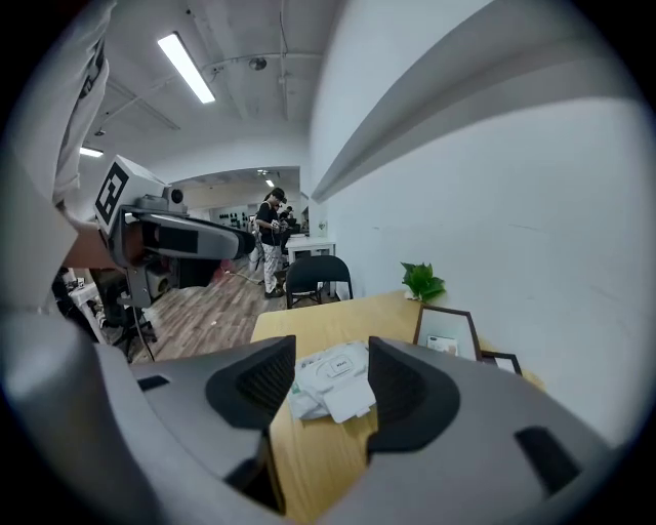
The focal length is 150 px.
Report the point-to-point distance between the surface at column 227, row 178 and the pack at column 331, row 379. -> 5.90 metres
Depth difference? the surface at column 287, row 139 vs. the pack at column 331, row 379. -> 2.43 metres
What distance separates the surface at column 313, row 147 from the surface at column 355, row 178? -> 1.73 metres
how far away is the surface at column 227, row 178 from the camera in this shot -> 4.10 metres
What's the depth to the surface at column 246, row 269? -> 3.59 metres
